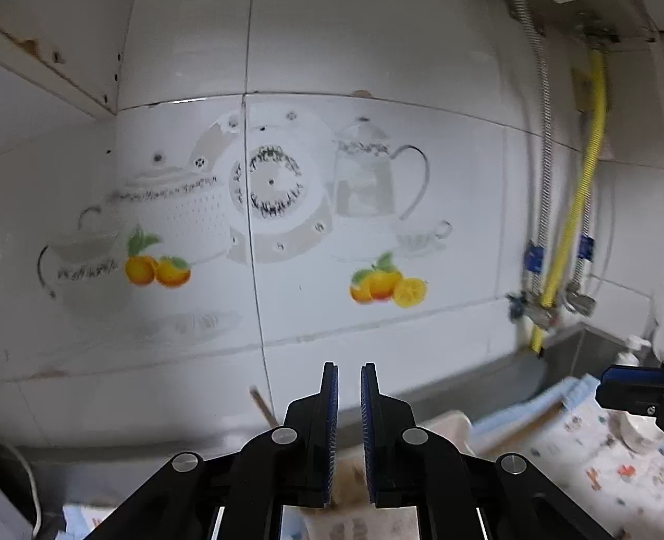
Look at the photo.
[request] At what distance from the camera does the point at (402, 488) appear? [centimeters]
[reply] Approximately 6.2 centimetres.
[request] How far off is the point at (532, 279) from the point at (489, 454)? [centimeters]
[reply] Approximately 27.4 centimetres.
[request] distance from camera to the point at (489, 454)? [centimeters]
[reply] Approximately 38.7 centimetres.
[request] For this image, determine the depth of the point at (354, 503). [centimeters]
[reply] Approximately 21.5 centimetres.
